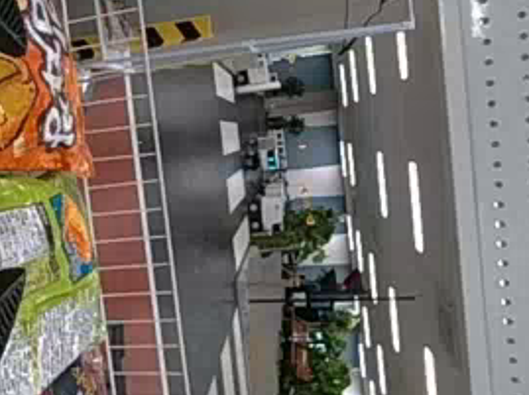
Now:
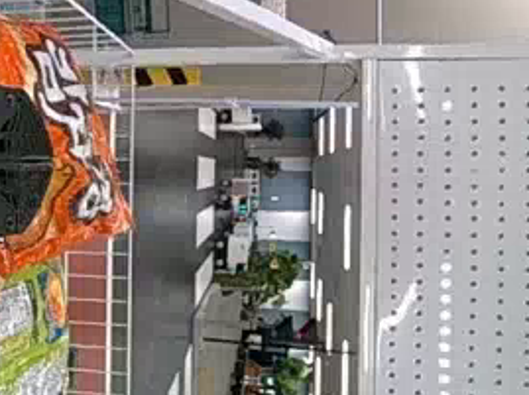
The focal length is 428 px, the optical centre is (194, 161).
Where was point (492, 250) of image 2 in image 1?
out of view
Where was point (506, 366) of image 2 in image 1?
out of view
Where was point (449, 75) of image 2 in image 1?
out of view
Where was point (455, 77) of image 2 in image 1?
out of view
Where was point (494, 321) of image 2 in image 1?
out of view
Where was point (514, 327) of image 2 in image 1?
out of view
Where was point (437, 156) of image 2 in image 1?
out of view
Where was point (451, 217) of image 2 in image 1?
out of view
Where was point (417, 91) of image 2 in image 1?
out of view
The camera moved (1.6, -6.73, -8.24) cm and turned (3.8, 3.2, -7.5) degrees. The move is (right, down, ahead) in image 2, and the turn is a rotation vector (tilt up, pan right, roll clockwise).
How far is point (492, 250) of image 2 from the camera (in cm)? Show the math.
Match in image 1: out of view, so can't triangulate
Depth by eye ≈ 42.2 cm
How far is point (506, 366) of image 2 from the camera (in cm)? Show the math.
Match in image 1: out of view, so can't triangulate
Depth by eye ≈ 42.3 cm
